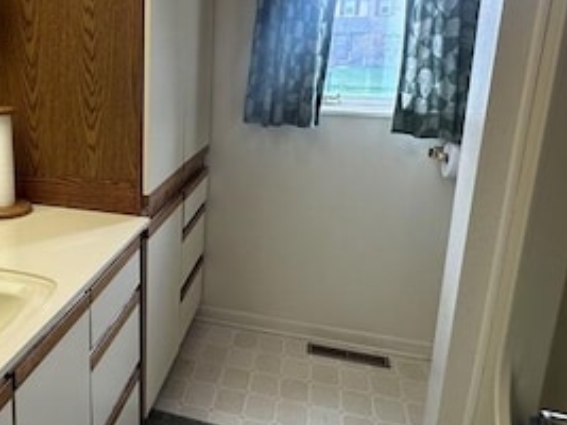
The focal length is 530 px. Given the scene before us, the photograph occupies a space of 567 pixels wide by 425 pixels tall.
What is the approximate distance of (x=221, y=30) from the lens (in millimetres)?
2361

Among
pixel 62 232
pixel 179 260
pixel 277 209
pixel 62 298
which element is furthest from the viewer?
pixel 277 209

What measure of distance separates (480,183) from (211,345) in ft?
4.94

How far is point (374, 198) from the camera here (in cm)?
256

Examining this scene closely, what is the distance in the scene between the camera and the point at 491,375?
5.33ft

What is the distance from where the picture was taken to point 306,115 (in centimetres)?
236

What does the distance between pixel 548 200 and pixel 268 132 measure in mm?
1255

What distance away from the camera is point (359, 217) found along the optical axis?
2.59 m

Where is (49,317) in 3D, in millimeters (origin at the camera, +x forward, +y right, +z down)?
(988, -464, 210)

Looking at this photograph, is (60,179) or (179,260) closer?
(60,179)

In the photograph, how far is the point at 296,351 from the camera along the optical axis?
2.65 meters

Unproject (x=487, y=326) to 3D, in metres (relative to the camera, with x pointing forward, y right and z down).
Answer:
(1.61, 0.48, 0.28)

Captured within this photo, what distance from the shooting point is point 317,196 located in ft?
8.44

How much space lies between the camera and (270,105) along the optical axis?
235 cm

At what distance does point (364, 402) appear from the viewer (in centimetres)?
238

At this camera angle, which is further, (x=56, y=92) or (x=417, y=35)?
(x=417, y=35)

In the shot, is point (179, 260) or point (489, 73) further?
point (179, 260)

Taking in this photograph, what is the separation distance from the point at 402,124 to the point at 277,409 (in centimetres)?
123

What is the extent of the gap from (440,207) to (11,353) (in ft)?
6.68

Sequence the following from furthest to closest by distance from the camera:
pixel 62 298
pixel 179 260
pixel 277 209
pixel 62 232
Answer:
1. pixel 277 209
2. pixel 179 260
3. pixel 62 232
4. pixel 62 298

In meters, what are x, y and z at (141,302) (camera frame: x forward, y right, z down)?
(1.67, -0.46, 0.29)

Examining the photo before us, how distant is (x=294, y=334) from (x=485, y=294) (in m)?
1.32

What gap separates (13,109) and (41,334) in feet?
2.95
